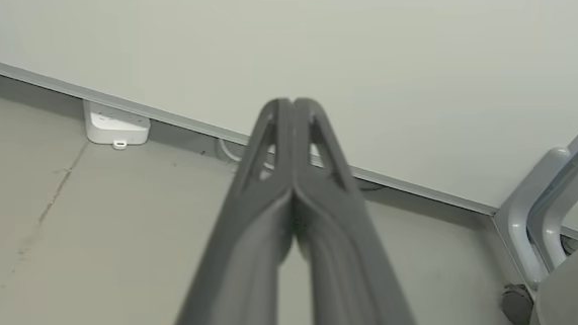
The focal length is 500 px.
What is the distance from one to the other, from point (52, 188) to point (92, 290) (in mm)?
165

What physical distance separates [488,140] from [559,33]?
0.21 meters

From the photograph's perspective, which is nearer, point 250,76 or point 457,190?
point 250,76

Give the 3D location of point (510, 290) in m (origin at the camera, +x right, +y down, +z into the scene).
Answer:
(0.363, 0.207, 0.851)

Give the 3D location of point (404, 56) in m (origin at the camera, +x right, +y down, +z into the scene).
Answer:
(0.166, -0.154, 0.707)

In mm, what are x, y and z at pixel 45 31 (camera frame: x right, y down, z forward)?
(-340, -181, 679)

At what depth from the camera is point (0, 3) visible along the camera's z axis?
650 millimetres

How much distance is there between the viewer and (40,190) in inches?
27.14

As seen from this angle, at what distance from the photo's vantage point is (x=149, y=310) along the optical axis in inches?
24.85

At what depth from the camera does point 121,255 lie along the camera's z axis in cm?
66.7

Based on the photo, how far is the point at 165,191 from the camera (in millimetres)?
771

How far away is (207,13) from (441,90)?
0.37 m

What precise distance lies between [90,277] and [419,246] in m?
0.53

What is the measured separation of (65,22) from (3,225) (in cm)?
27.2

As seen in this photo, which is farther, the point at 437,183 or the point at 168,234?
the point at 437,183

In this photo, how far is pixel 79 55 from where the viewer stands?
70.3 centimetres

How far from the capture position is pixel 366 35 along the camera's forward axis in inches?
26.98

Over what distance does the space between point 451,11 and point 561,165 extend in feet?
1.22

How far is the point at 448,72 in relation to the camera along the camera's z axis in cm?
72.7

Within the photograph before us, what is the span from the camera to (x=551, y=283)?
2.325ft

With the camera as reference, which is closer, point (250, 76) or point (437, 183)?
point (250, 76)
